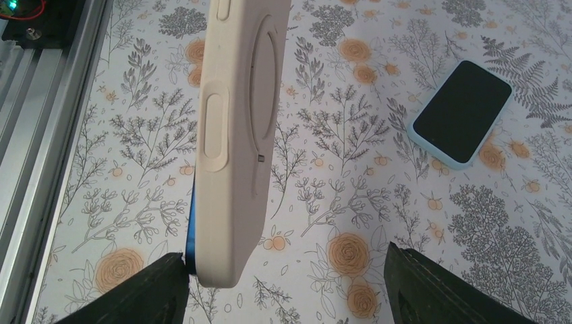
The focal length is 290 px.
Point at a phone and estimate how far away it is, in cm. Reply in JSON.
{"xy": [449, 128], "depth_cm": 32.2}
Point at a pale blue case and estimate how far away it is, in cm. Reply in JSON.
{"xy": [421, 142], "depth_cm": 31.7}
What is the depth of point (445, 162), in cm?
31.2
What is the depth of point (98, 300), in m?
0.064
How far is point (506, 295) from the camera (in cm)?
26.3
